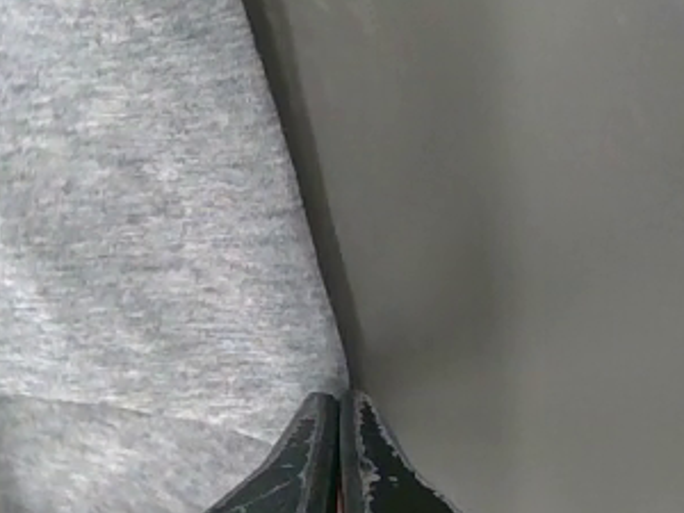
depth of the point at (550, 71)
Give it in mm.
127 mm
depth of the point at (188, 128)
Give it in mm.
135 mm
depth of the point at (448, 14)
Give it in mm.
127 mm
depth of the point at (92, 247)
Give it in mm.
143 mm
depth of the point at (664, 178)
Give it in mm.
129 mm
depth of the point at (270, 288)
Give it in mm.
141 mm
